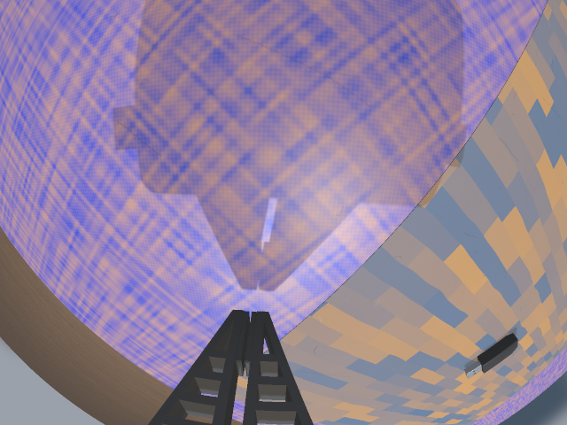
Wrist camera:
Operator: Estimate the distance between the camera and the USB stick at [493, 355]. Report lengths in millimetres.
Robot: 110 millimetres
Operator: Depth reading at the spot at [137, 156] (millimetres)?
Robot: 78 millimetres
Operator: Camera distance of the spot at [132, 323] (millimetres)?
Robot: 110 millimetres
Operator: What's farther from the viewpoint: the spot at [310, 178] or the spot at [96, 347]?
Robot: the spot at [96, 347]
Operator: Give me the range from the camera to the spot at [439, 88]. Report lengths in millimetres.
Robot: 66 millimetres
